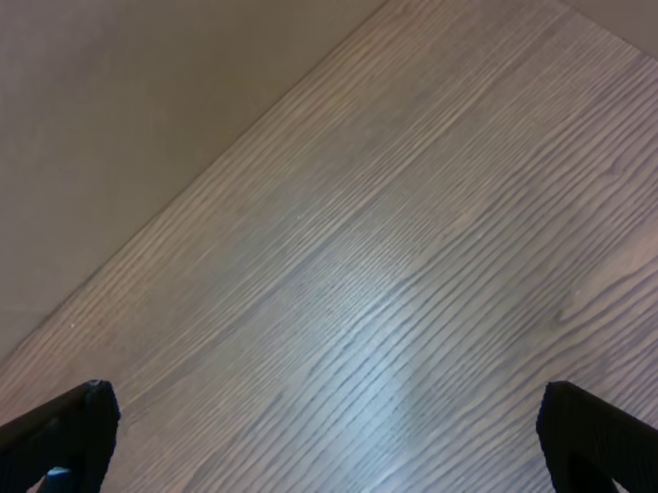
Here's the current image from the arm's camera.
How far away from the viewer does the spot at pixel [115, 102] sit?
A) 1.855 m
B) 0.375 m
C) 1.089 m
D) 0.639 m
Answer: B
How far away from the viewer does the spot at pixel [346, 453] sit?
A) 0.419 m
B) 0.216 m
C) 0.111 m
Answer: A
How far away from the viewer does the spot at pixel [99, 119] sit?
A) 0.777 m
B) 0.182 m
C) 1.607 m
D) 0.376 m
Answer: D
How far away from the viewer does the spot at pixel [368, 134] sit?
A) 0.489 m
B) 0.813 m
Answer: A
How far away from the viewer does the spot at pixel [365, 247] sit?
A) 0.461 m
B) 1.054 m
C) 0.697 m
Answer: A
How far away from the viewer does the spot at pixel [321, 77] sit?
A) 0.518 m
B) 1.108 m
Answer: A
